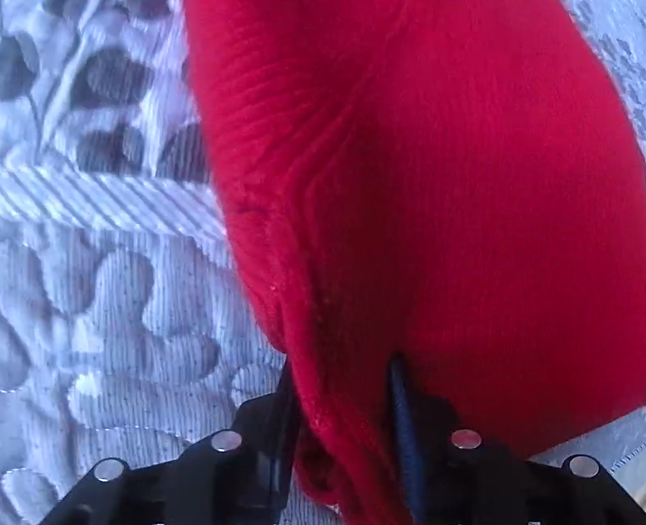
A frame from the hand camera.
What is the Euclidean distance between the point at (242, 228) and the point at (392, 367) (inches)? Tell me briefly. Just about 2.2 inches.
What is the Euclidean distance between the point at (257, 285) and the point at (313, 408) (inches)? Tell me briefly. Just about 1.4 inches.
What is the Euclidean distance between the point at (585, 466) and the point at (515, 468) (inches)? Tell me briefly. Just about 0.7 inches.
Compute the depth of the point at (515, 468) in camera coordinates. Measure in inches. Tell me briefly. That's 2.5 inches.
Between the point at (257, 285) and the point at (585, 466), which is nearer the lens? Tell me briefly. The point at (585, 466) is closer to the camera.
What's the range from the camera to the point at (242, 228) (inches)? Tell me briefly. Its depth is about 4.0 inches.
